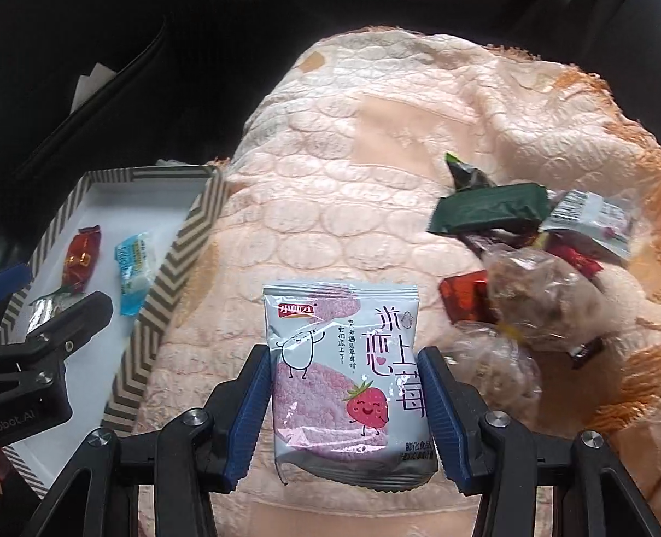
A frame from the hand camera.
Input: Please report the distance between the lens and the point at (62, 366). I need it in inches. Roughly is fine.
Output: About 4 inches from the camera.
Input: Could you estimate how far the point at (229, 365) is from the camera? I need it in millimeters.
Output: The depth is 202 millimeters.
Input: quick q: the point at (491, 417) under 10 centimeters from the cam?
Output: yes
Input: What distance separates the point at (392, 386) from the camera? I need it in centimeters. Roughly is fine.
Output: Maybe 11 centimeters.
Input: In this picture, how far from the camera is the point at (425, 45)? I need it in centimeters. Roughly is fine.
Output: 40 centimeters from the camera.
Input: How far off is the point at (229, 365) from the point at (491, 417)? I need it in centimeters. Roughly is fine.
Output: ~17 centimeters
